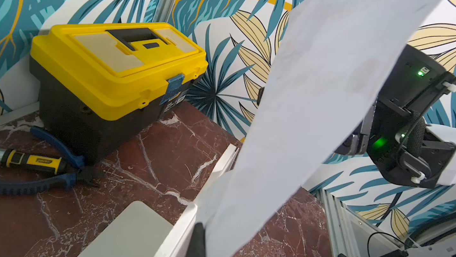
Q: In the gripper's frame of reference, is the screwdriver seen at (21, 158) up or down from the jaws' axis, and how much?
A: It's 120 millimeters down in the gripper's frame.
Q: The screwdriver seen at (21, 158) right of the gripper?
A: No.
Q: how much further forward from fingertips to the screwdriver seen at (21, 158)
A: The screwdriver seen at (21, 158): 195 millimeters.
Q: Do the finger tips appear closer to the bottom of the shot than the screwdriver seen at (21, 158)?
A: Yes.
